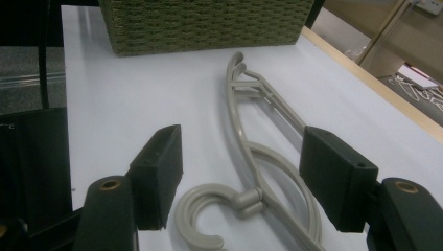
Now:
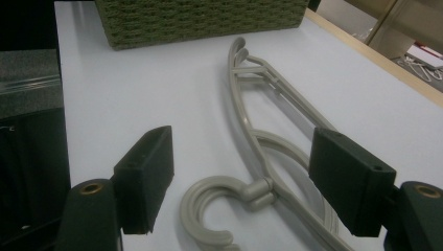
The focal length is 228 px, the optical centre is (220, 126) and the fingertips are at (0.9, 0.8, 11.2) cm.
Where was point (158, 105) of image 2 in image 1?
[158, 111]
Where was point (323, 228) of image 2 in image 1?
[307, 237]
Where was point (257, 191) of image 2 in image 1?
[248, 200]
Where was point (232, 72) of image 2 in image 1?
[230, 85]
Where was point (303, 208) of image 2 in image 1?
[290, 218]
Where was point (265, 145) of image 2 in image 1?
[258, 157]
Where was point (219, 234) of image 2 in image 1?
[211, 239]
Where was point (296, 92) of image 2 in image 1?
[289, 107]
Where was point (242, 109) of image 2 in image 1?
[238, 121]
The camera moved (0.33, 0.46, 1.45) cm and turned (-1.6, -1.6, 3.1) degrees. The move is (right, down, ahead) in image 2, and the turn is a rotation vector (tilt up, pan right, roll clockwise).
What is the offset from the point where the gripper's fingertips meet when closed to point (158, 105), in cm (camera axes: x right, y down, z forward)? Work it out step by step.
In image 1: (158, 111)
Lens distortion: small
Corrected for the turn = (158, 111) rotated by (1.6, 1.6, -3.1) degrees = (164, 108)
Disparity in x = 164 - 158 = 6 px, too small to triangulate
Depth ~ 27.9 cm
Right of the camera = (x - centre x) * depth / focal length = (158 - 220) * 27.9 / 228 = -7.6 cm
Down from the camera = (y - centre y) * depth / focal length = (105 - 126) * 27.9 / 228 = -2.6 cm
Offset = (right, down, depth) - fingertips = (-7.6, -2.6, 27.9) - (0.9, 0.8, 11.2) = (-8.5, -3.4, 16.7) cm
Between the fingers? no
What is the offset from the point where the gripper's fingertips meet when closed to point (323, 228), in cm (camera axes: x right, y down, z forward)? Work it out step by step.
In image 1: (307, 237)
Lens distortion: small
Corrected for the turn = (307, 237) rotated by (1.6, 1.6, -3.1) degrees = (319, 225)
Disparity in x = 319 - 323 = -4 px, too small to triangulate
Depth ~ 18.3 cm
Right of the camera ~ 8.4 cm
Down from the camera ~ 8.3 cm
Offset = (right, down, depth) - fingertips = (8.4, 8.3, 18.3) - (0.9, 0.8, 11.2) = (7.5, 7.5, 7.1) cm
Between the fingers? no
